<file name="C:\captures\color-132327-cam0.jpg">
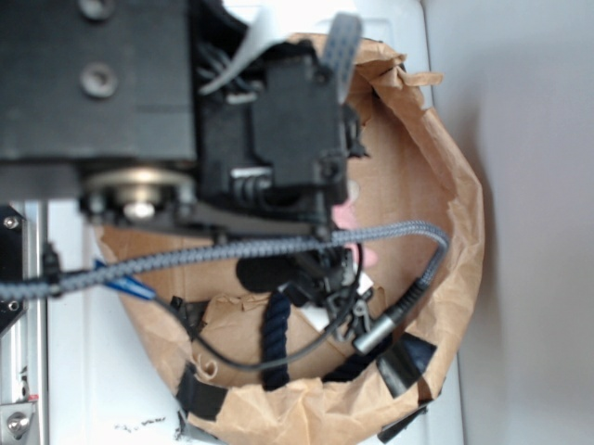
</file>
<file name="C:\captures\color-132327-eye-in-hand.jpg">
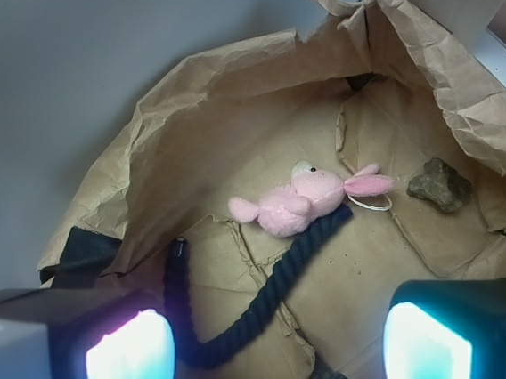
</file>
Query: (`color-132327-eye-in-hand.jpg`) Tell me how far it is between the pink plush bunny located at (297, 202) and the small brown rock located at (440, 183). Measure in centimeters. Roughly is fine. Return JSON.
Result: {"estimate_cm": 10}
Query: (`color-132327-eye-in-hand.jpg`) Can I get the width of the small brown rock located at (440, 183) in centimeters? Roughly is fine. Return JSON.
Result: {"estimate_cm": 3}
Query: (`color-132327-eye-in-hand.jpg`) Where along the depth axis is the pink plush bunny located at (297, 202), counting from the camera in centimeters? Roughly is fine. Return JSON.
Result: {"estimate_cm": 19}
